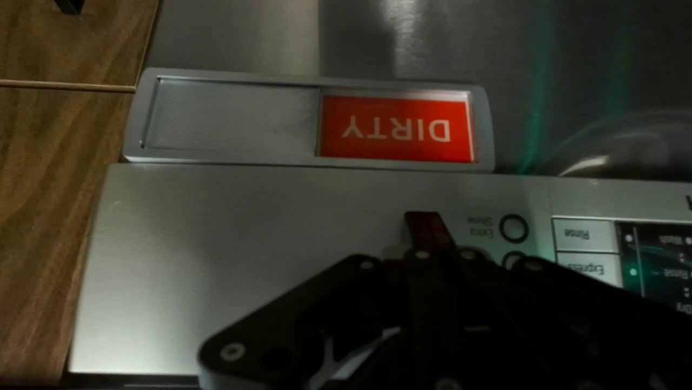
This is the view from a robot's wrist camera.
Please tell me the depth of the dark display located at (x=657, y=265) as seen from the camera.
Approx. 6.9 inches.
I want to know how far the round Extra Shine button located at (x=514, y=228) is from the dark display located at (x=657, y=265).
Approx. 2.6 inches.
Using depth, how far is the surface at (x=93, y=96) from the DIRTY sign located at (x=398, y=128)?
Approx. 6.7 inches.
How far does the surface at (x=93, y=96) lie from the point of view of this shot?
Approx. 8.7 inches.
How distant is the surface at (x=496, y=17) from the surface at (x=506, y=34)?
Approx. 0.5 inches.
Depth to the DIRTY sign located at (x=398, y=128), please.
Approx. 7.8 inches.
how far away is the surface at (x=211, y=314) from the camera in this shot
Approx. 6.3 inches.
